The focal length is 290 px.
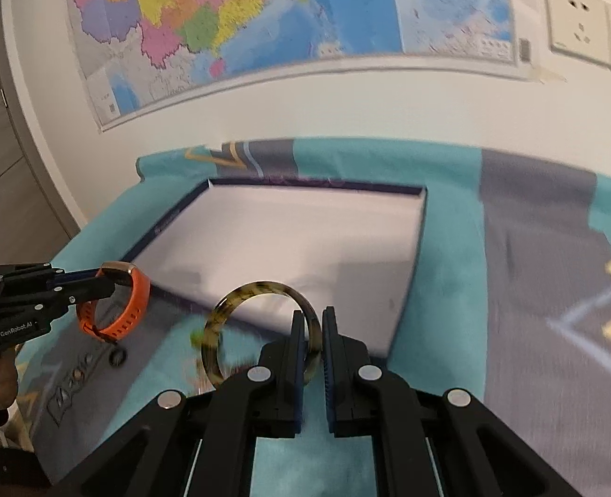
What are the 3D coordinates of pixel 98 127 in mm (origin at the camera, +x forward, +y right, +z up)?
(611, -594, 345)

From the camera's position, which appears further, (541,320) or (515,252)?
(515,252)

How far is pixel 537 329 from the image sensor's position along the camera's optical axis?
0.157 metres

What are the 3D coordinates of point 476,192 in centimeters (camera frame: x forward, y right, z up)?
(30.5, 21.0, 6.9)

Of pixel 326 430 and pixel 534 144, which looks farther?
pixel 534 144

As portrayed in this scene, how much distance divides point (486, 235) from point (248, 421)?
26.2 centimetres

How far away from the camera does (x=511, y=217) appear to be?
24.5 cm

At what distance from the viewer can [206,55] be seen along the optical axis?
360mm

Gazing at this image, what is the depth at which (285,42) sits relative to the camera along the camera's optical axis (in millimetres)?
308

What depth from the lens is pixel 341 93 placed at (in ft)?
1.080

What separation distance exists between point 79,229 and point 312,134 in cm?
141.8

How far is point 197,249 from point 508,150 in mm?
392

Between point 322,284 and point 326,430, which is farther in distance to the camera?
point 322,284

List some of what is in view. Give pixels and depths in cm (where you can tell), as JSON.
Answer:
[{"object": "mottled tortoiseshell bangle", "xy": [257, 330]}, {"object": "orange-strapped watch", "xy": [118, 303], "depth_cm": 27.5}, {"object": "teal patterned cloth", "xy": [440, 251], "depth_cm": 23.9}, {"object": "shallow white-lined tray", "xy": [309, 242], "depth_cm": 28.5}]

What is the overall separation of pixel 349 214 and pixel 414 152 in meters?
0.119

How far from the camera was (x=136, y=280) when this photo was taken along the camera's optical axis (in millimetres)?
173

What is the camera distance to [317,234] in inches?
11.45

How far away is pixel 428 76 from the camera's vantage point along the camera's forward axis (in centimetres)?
26.6
